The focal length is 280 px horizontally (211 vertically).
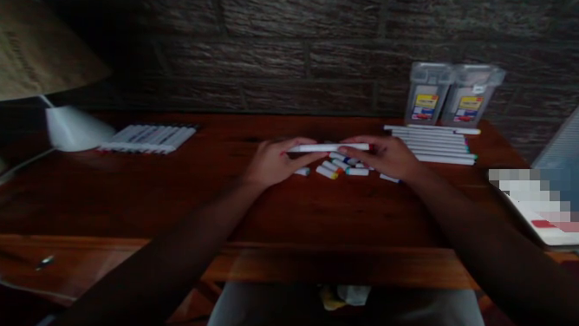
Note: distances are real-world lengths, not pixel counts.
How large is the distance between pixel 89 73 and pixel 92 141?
0.608ft

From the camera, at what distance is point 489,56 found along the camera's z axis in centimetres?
44.7

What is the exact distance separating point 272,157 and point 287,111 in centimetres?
30.0

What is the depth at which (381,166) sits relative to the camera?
0.384 metres

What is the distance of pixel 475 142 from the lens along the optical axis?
1.538 ft

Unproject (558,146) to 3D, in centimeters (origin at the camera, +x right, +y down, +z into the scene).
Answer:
(122.3, -8.6, 105.4)

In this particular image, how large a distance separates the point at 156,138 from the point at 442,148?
54.1cm

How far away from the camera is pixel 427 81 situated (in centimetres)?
44.9

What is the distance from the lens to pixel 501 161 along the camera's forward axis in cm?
43.1

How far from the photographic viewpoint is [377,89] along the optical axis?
0.561m

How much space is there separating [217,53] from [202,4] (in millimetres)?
112

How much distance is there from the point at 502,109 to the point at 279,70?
1.690 feet

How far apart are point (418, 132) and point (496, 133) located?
0.552 feet

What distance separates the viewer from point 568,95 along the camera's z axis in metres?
0.472

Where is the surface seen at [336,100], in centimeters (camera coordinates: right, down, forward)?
(10.7, -18.9, 60.6)

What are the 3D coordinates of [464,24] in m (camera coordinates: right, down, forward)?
(0.314, -0.331, 0.412)

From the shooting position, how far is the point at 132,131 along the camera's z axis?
0.610 m

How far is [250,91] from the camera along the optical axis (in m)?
0.637
